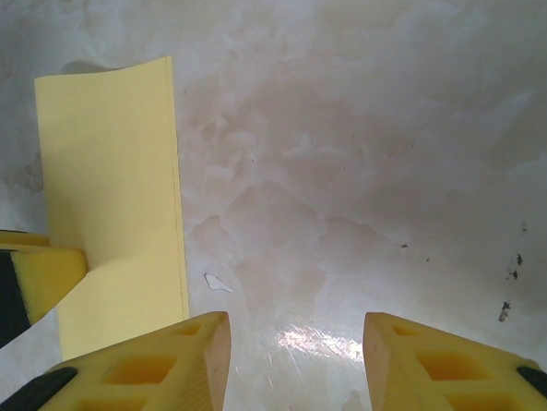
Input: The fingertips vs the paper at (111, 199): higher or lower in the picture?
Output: Lower.
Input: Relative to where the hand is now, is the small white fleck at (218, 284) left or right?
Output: Left.
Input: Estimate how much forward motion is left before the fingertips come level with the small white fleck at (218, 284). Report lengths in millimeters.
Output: Roughly 60 millimeters.
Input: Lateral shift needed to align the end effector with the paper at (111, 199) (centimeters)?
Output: Left by 10.2 centimeters.
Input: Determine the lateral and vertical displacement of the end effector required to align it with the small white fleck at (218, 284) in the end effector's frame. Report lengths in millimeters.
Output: Left by 35 millimeters, down by 35 millimeters.
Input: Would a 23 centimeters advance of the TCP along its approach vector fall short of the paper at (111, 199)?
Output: No.
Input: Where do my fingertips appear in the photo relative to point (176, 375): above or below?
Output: Above.
